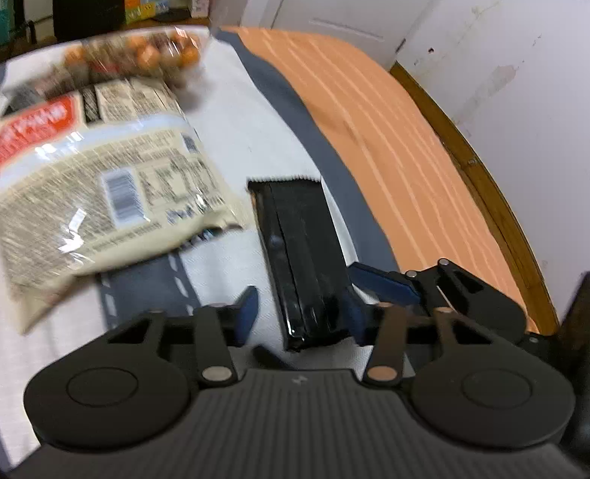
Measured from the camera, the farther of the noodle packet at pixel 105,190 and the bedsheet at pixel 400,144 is the bedsheet.
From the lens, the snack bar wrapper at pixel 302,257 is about 18 centimeters away.
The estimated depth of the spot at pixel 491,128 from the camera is 107 centimeters.
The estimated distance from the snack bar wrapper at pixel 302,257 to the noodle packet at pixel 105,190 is 12 centimeters.
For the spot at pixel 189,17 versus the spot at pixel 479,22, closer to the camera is the spot at pixel 479,22.
